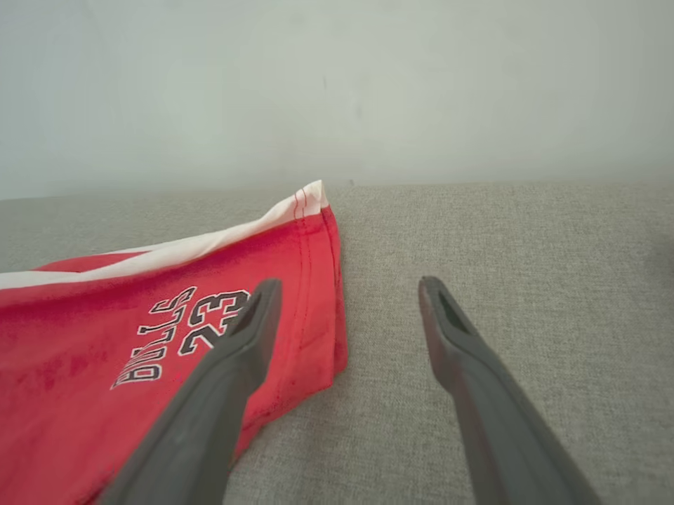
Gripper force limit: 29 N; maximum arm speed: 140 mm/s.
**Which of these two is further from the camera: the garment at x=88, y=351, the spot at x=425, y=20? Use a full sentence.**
Comparing how far the garment at x=88, y=351 and the spot at x=425, y=20 are from the camera, the farther is the spot at x=425, y=20.

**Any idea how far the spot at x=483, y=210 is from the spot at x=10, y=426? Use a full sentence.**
The estimated distance from the spot at x=10, y=426 to the spot at x=483, y=210 is 0.262 metres.

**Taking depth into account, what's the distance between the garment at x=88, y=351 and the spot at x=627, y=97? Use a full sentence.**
The distance separating the garment at x=88, y=351 and the spot at x=627, y=97 is roughly 0.448 metres.

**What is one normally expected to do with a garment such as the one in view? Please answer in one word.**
Wear

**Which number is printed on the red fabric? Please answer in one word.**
23

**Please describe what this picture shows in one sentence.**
A red garment with a white edge and printed lettering lies on a grey, textured surface in front of a pale wall, with two dark gripper fingers in the foreground.

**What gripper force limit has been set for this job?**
The gripper force limit is 29 N.

